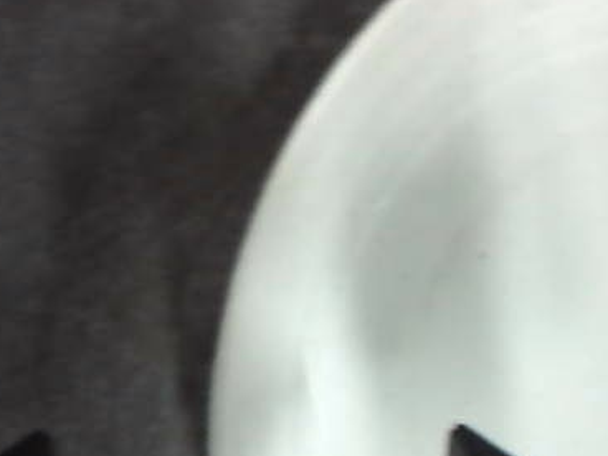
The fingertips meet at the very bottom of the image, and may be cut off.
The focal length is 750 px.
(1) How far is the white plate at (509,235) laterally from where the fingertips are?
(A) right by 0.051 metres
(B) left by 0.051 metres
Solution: A
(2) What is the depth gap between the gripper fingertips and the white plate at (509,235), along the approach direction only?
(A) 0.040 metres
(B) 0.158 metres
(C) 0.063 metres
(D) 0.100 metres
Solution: A
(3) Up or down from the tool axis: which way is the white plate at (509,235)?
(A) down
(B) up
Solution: B
